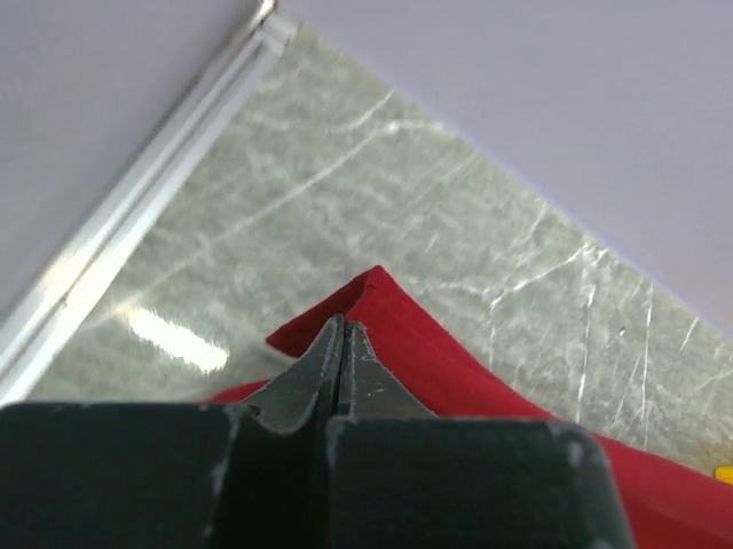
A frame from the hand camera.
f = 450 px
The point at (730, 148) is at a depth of 40 centimetres.
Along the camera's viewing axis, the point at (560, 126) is 46 centimetres out.
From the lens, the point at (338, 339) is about 12 centimetres away.
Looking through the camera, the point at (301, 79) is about 45 centimetres away.
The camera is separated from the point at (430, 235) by 47 centimetres.
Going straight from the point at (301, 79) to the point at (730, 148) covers 41 centimetres.
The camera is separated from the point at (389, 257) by 44 centimetres.
